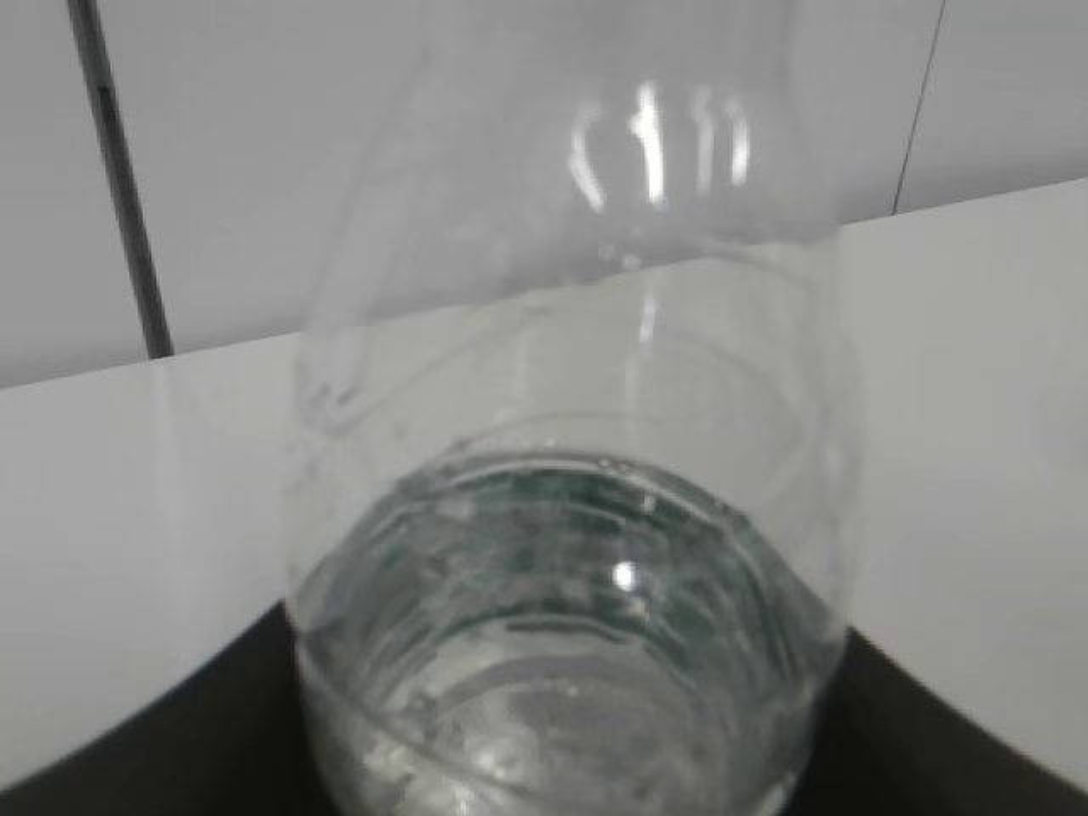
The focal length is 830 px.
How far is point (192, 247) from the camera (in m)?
0.310
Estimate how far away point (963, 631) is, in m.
0.208
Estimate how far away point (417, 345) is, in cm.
33.1
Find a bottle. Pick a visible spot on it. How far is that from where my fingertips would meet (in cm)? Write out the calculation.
Where the fingertips would meet: pixel (559, 600), depth ~ 12.0 cm
Bottle: pixel (621, 400), depth ~ 30.7 cm
Forward = object depth - fingertip depth = 30.7 - 12.0 = 18.7 cm
Right of the fingertips ~ 2.6 cm
Down from the fingertips ~ -2.4 cm
Total distance = sqrt(forward**2 + right**2 + down**2) = sqrt(18.7**2 + 2.6**2 + (-2.4)**2) = 19.0 cm
